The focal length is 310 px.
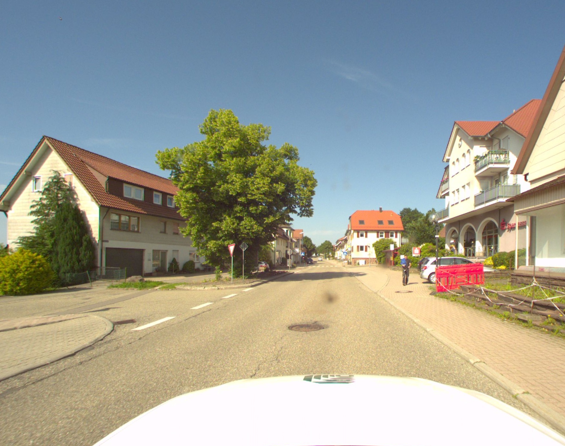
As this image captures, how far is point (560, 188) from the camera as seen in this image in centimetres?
772

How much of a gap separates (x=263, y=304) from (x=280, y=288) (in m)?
6.70

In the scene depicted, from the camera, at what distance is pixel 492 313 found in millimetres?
6874

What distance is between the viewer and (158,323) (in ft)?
27.1

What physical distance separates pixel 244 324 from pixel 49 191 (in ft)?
80.7

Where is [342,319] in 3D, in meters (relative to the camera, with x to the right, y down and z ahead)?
(1.55, 2.43, 7.55)

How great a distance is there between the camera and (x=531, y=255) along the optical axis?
1002 centimetres

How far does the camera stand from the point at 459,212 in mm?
27391

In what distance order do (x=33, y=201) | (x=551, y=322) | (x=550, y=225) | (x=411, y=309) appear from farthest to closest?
(x=33, y=201)
(x=550, y=225)
(x=411, y=309)
(x=551, y=322)

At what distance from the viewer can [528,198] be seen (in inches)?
358

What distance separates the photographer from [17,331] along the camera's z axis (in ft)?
24.7

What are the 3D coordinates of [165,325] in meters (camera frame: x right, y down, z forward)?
(-2.88, 2.56, 8.04)

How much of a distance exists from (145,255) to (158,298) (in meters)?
15.9

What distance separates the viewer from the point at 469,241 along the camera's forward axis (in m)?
34.7

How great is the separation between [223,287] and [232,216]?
4668 millimetres

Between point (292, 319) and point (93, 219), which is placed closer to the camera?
point (292, 319)

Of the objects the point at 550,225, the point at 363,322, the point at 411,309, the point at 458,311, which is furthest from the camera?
the point at 550,225

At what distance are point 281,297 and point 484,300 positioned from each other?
778 cm

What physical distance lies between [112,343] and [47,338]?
151cm

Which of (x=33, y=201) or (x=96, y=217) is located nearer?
(x=96, y=217)

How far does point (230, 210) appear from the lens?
21.8 metres

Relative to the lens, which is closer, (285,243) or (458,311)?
(458,311)

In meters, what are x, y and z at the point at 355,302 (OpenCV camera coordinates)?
(2.69, 2.85, 10.86)
